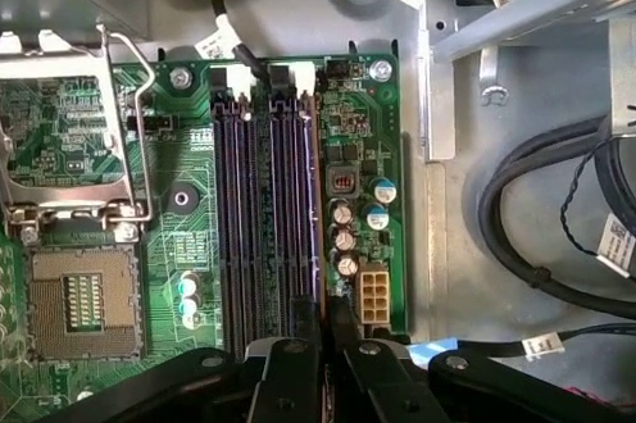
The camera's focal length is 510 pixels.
Query: If this image loads line by line from the bottom up, which of the ram seen at <312, 226> or the bare processor socket seen at <82, 303> appears on screen first?
A: the bare processor socket B: the ram
Result: A
Query: If columns are counted from the image's right edge, is the bare processor socket seen at <82, 303>'s column number minus the ram seen at <312, 226>'s positive or negative?
A: negative B: positive
Result: B
Query: In this frame rotated by 180 degrees, is the bare processor socket seen at <82, 303> to the left or right of the ram seen at <312, 226>?
A: left B: right
Result: B
